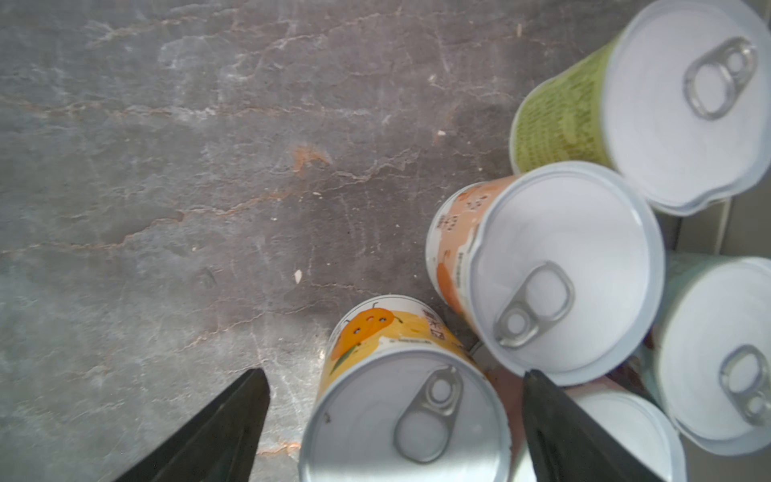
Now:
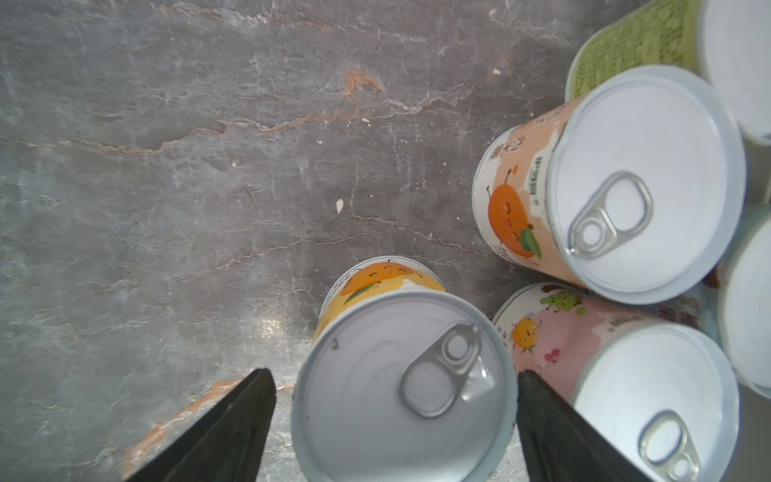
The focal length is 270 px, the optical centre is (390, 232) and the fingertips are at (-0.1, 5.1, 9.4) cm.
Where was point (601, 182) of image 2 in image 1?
[522, 272]
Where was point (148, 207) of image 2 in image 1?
[116, 297]
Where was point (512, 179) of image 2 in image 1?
[446, 262]
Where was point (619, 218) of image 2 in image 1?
[542, 306]
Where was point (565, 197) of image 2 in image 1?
[487, 291]
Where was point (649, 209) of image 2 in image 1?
[571, 295]
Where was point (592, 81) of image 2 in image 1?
[527, 144]
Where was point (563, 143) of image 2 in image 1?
[477, 246]
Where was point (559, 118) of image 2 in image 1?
[476, 214]
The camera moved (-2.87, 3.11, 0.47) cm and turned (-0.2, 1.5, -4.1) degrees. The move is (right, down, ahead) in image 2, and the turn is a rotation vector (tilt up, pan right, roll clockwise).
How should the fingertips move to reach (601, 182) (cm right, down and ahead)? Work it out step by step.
Match in image 1: (522, 272)
Lens distortion: small
With the camera's turn undone = (522, 272) rotated by (0.2, -1.5, 4.1) degrees = (510, 280)
Parallax in y = 280 - 182 = 98 px
Pixels from centre = 280 - 232 = 48 px
Depth = (focal length * move down - pixels from centre * move ahead) / parallax = (270 * 3.11 - 48 * 0.47) / 98 = (839.7 - 22.56) / 98 = 817.14 / 98 = 8.3 cm
Right of the camera = (x - centre x) * depth / focal length = (601 - 390) * 8.3 / 270 = 6.5 cm
Down from the camera = (y - centre y) * depth / focal length = (182 - 232) * 8.3 / 270 = -1.5 cm
Offset = (right, down, depth) - fingertips = (6.5, -1.5, 8.3) - (-0.1, 5.1, 9.4) = (6.6, -6.6, -1.1) cm
Between the fingers? no
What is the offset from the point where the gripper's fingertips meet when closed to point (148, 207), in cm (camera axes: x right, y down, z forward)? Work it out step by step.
Match in image 1: (116, 297)
Lens distortion: small, but non-square pixels can throw off triangulation
Depth ~ 12.8 cm
Right of the camera = (x - centre x) * depth / focal length = (148 - 390) * 12.8 / 270 = -11.5 cm
Down from the camera = (y - centre y) * depth / focal length = (207 - 232) * 12.8 / 270 = -1.2 cm
Offset = (right, down, depth) - fingertips = (-11.5, -1.2, 12.8) - (-0.1, 5.1, 9.4) = (-11.4, -6.3, 3.4) cm
Between the fingers? no
